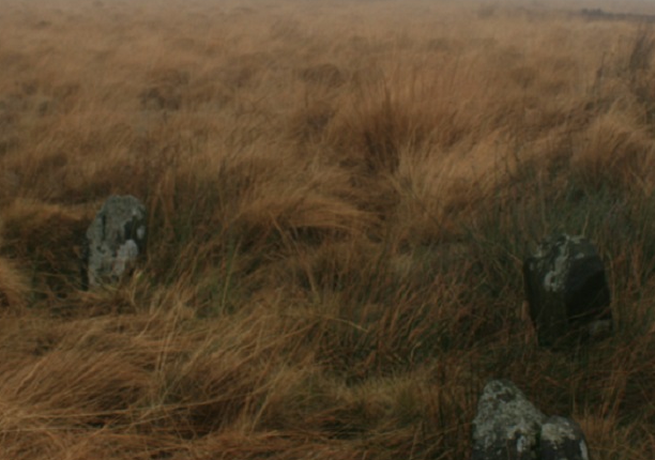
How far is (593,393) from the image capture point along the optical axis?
7.50 ft

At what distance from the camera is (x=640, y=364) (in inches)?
93.4

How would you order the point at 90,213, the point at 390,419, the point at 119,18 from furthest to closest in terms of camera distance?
the point at 119,18, the point at 90,213, the point at 390,419

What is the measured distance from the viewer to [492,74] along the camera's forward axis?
752cm

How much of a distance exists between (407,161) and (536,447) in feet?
8.31

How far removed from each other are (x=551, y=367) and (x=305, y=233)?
1.44 m

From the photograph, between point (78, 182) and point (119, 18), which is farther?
point (119, 18)

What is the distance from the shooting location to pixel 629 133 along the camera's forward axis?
4620 mm

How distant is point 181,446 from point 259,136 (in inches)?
127

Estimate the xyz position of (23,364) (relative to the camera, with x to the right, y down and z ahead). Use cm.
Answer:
(-87, 38, 224)

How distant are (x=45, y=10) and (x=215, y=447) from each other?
2472cm

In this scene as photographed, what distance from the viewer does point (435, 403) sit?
2.14m

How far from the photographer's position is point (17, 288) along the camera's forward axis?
9.41 ft

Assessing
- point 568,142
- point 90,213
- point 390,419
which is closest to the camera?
point 390,419

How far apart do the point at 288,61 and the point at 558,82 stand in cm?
347

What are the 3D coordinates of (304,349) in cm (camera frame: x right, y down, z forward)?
(-7, 37, 249)

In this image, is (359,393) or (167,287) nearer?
(359,393)

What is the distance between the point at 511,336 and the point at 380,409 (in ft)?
2.01

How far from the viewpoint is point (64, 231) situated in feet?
11.3

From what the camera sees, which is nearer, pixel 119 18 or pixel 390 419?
pixel 390 419

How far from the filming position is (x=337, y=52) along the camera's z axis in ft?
33.6

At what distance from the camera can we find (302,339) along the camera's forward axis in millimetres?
2536

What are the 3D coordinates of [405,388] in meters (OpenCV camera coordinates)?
(0.21, 0.44, 2.23)
